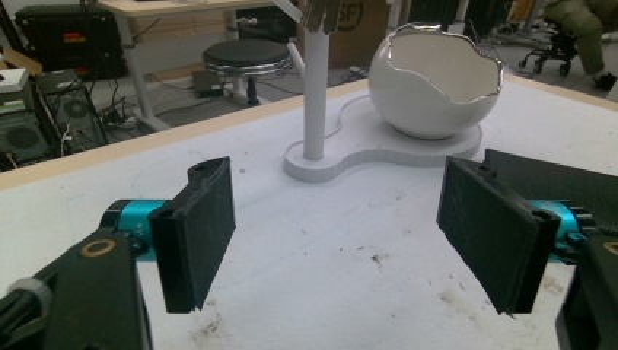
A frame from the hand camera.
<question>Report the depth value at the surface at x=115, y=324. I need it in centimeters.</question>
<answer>4.6 centimeters.</answer>
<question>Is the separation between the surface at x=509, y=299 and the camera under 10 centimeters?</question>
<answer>Yes.</answer>
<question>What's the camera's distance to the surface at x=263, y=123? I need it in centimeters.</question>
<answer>39.5 centimeters.</answer>
